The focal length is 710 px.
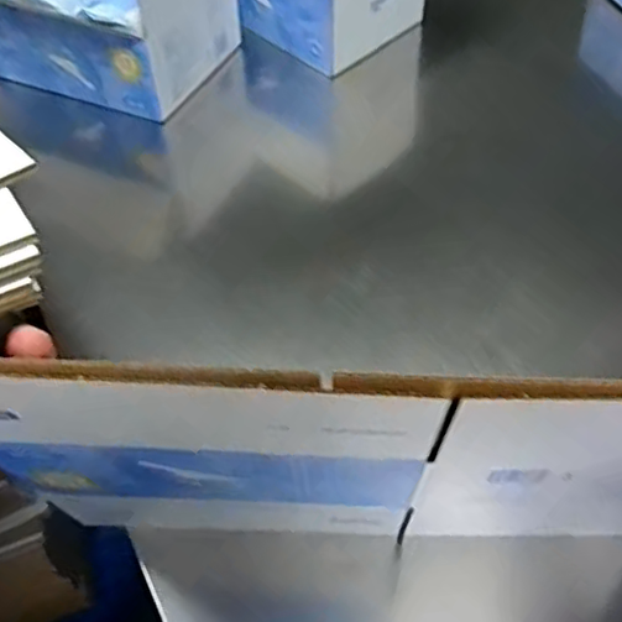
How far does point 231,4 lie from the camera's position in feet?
3.158

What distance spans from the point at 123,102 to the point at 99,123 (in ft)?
0.233

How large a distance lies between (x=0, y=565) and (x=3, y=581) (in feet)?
0.080

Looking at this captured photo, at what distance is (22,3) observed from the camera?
81.8cm

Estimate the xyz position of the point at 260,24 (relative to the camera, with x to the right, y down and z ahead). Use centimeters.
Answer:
(-6.9, -40.7, 101.1)

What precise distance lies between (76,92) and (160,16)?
0.561ft

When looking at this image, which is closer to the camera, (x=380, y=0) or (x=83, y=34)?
(x=83, y=34)

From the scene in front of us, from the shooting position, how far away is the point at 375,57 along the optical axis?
102.5cm

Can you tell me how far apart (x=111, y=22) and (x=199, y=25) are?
0.137 metres

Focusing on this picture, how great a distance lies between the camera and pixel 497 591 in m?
0.793

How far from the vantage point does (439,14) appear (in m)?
1.591

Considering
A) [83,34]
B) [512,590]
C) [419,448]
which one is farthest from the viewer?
[83,34]

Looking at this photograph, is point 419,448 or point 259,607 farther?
point 259,607

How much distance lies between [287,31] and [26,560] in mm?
725

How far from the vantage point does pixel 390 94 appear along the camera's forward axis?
3.612 ft

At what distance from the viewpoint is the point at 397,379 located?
28.2cm

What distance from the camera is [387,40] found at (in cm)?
102.1

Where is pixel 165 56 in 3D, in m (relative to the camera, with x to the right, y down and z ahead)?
(-0.173, -0.306, 0.868)

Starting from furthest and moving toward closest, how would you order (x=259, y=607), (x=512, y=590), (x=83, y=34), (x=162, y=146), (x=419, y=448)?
(x=162, y=146)
(x=83, y=34)
(x=512, y=590)
(x=259, y=607)
(x=419, y=448)

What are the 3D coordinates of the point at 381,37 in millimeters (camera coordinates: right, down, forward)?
(103, -391, 1007)

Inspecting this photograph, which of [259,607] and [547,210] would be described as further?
[547,210]

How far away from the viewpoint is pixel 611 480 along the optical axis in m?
0.387

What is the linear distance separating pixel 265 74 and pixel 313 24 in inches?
5.93
